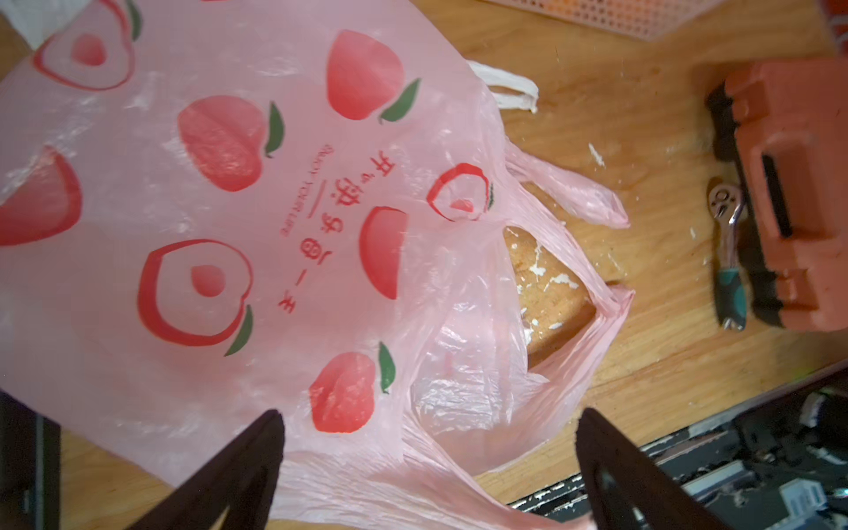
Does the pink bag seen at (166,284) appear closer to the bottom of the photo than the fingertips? no
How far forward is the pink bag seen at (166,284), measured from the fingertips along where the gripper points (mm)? 93 mm
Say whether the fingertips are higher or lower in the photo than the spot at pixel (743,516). higher
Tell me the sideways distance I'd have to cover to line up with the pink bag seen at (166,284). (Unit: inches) 6.4 in left
